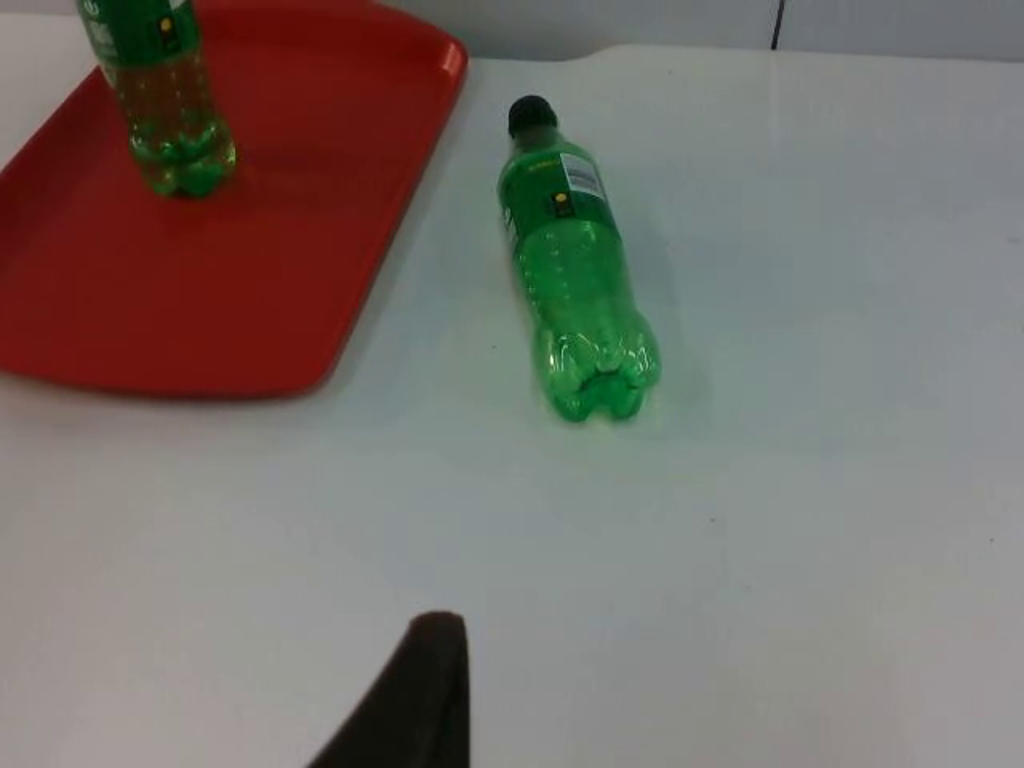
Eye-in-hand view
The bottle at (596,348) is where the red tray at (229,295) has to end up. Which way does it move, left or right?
right
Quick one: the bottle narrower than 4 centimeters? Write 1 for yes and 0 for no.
0
